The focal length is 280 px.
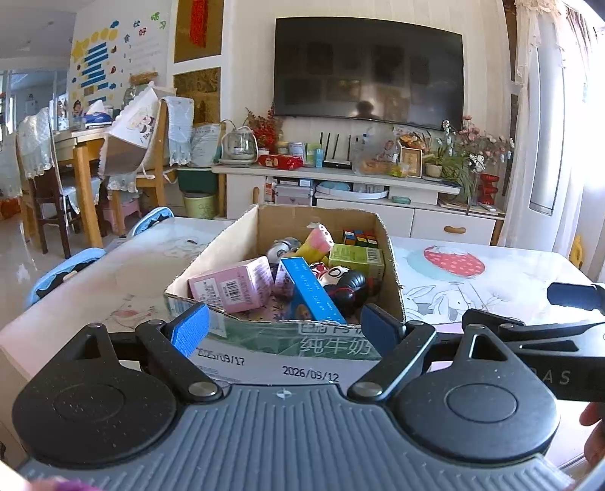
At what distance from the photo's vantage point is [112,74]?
1.718 meters

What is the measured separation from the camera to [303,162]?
154.3cm

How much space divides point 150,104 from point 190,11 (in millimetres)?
911

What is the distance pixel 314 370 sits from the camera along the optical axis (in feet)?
0.654

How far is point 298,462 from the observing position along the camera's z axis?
0.040 metres

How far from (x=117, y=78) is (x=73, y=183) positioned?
1.119 metres

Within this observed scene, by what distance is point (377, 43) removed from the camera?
126.7 cm

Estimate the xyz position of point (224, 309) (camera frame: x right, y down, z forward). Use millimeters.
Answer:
(-58, 65, 248)

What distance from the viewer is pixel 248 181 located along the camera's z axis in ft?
4.953

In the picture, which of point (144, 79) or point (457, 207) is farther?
point (144, 79)

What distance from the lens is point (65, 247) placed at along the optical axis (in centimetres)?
126.2

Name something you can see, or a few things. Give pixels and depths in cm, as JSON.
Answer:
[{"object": "cardboard box", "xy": [264, 342], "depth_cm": 19.3}]

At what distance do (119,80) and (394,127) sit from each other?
2.159m

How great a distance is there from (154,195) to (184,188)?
21.3 cm

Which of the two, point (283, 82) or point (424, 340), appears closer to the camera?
point (424, 340)

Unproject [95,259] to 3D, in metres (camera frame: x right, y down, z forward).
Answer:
(-0.379, 0.041, 0.456)

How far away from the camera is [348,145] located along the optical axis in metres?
1.597

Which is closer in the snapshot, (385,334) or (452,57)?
(385,334)
